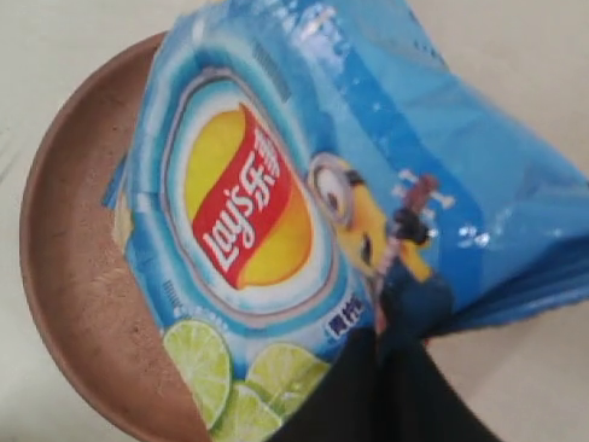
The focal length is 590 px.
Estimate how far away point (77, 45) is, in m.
0.223
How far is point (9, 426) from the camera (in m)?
0.225
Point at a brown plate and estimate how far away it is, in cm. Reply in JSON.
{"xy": [89, 310], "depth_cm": 22.1}
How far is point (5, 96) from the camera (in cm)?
22.6
